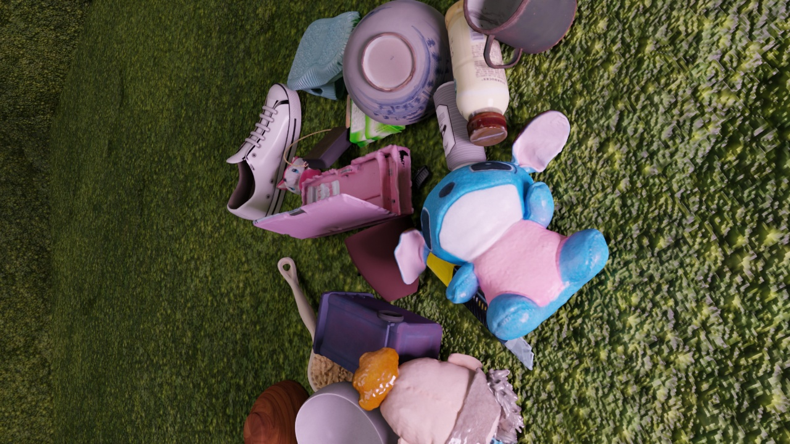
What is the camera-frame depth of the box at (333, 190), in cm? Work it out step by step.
Edge pixels: (253, 223), (411, 178)
True size across the line of sight ≈ 21.7 cm
Apparent size = √((411 − 253)² + (223 − 178)²) = 164 px
Focal length ≈ 570 px
Depth = focal length × true size ÷ apparent size = 570 × 21.7 ÷ 164 = 75.4 cm
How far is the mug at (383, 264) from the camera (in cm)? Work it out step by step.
Edge pixels: (375, 225), (404, 297)
True size across the line of sight ≈ 9.5 cm
Apparent size = √((404 − 375)² + (297 − 225)²) = 78 px
Depth = focal length × true size ÷ apparent size = 570 × 9.5 ÷ 78 = 69.4 cm
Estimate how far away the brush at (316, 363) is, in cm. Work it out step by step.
Edge pixels: (278, 260), (342, 382)
True size across the line of sight ≈ 20.2 cm
Apparent size = √((342 − 278)² + (382 − 260)²) = 138 px
Depth = focal length × true size ÷ apparent size = 570 × 20.2 ÷ 138 = 83.4 cm
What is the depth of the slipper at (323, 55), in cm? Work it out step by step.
Edge pixels: (353, 10), (330, 99)
True size across the line of sight ≈ 13.5 cm
Apparent size = √((353 − 330)² + (99 − 10)²) = 92 px
Depth = focal length × true size ÷ apparent size = 570 × 13.5 ÷ 92 = 83.6 cm
